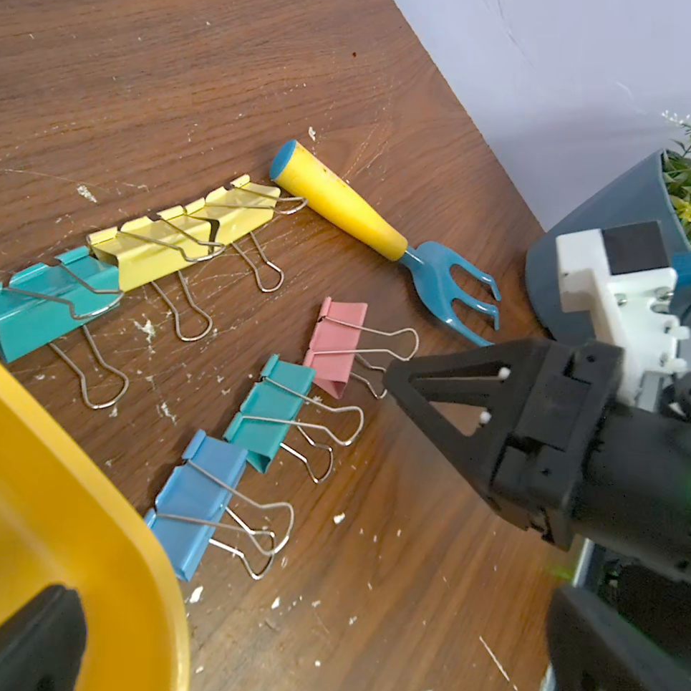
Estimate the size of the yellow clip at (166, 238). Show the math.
Real size ≈ 5.3 cm
Edge pixels: (108, 263), (209, 221)
Size in pixels = sqrt((209 - 108)^2 + (263 - 221)^2) = 109 px
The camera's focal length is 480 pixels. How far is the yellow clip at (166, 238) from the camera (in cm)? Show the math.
Depth = focal length * real size / size in pixels = 480 * 5.3 / 109 = 23.3 cm
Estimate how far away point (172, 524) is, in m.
0.20
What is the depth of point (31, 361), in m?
0.19
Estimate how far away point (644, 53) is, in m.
0.41
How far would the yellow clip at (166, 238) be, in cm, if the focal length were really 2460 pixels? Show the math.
Depth = focal length * real size / size in pixels = 2460 * 5.3 / 109 = 119.6 cm
